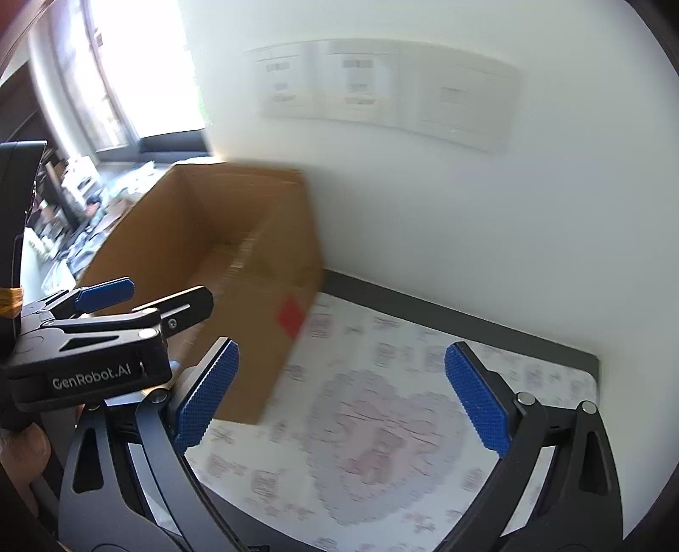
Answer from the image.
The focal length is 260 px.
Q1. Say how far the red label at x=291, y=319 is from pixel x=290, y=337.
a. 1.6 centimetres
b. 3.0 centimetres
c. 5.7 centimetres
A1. b.

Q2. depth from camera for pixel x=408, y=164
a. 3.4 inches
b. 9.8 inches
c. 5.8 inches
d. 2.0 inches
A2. b.

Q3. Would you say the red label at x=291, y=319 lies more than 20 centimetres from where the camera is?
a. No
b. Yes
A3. b.

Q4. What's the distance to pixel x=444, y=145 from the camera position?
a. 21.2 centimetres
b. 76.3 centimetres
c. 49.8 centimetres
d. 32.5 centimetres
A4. a.

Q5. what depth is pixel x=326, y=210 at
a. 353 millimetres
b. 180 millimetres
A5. a.

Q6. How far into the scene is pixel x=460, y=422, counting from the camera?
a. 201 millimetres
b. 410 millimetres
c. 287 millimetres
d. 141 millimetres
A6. c.

